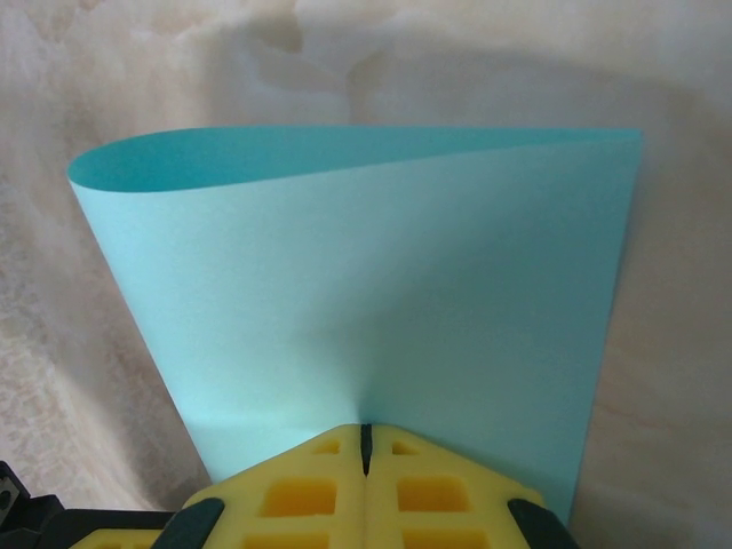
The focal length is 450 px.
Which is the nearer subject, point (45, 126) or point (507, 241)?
point (507, 241)

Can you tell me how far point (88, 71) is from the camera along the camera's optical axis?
0.13 meters

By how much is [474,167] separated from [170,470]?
170 millimetres

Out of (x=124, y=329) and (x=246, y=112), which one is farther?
(x=124, y=329)

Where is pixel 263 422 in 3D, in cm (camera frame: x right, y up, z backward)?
(-2.3, -3.2, -10.0)

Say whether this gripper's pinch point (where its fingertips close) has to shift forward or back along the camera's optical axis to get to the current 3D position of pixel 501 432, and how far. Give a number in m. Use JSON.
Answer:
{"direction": "back", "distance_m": 0.020}

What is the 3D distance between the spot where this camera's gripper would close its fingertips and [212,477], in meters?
0.06

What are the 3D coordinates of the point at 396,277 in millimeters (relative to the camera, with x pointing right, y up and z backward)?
(5, 0, -70)

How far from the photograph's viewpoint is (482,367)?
0.07 m

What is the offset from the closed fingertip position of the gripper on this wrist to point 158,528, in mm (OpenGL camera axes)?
(-65, -42, -45)

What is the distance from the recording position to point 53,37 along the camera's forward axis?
13.9 centimetres

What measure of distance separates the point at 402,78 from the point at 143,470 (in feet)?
0.65

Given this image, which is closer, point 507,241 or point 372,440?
point 507,241

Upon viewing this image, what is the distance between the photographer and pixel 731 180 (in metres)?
0.05

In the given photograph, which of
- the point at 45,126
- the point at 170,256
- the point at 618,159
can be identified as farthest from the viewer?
the point at 45,126

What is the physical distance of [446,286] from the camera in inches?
2.67

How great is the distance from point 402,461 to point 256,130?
0.06 meters

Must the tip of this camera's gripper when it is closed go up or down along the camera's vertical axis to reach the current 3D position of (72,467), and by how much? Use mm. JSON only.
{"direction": "down", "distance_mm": 80}

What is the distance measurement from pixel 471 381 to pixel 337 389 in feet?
0.09

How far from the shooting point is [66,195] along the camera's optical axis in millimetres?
166

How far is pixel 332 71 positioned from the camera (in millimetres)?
77

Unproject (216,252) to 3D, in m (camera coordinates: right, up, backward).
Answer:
(-0.026, 0.005, -0.078)

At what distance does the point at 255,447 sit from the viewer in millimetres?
107

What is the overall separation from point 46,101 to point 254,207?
13.5 cm

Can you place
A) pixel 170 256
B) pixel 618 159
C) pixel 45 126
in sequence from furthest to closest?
1. pixel 45 126
2. pixel 170 256
3. pixel 618 159

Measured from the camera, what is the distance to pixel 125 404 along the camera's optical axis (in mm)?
185
